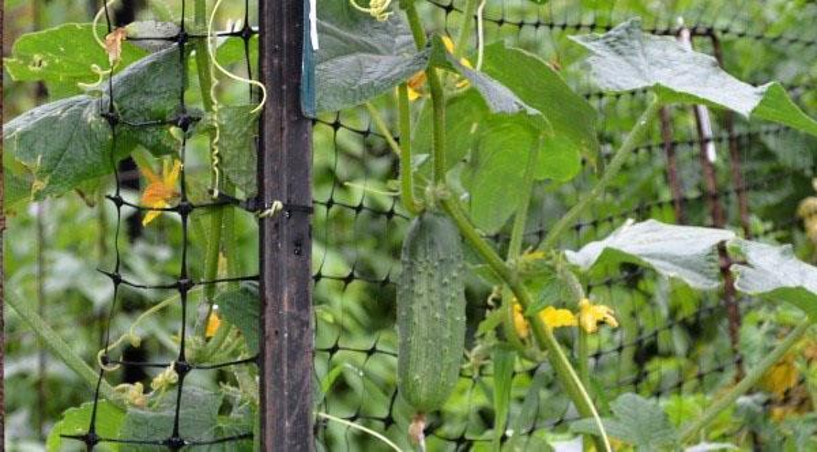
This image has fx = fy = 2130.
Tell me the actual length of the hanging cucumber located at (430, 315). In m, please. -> 0.15 m.
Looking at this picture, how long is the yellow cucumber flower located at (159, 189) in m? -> 0.04 m.
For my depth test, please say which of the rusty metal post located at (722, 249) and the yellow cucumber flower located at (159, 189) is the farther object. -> The rusty metal post.
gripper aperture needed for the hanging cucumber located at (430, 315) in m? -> 0.04 m.
